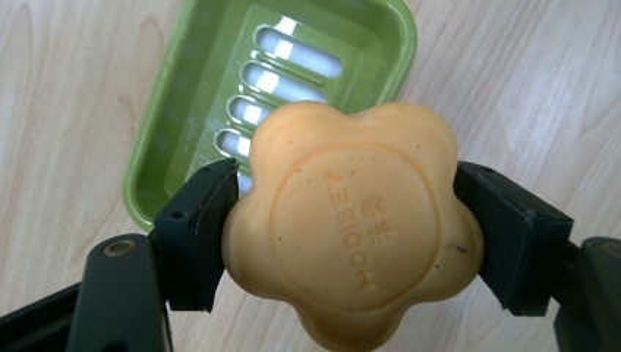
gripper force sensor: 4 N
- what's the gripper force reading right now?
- 4 N
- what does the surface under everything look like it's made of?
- it looks like light wood or a wood-effect laminate.
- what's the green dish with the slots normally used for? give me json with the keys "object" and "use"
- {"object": "green slotted dish", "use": "holding a bar of soap and letting water drain off"}
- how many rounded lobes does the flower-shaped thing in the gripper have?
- five lobes
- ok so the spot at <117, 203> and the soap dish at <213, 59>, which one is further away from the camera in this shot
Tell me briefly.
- the spot at <117, 203>
